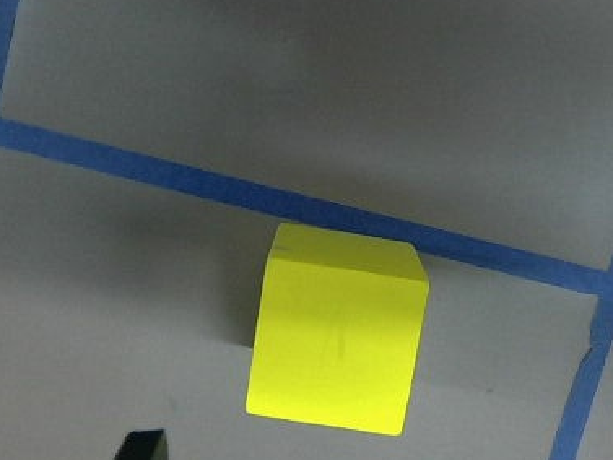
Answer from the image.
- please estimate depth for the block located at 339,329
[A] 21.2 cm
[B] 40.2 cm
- [A]
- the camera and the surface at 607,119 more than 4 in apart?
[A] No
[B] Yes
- [B]
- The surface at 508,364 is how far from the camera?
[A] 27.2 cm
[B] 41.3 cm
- [A]
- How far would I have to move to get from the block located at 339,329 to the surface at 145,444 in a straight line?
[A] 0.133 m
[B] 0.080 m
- [B]
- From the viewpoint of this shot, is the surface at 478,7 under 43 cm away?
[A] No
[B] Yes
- [B]
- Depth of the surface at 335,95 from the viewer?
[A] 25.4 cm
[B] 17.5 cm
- [A]
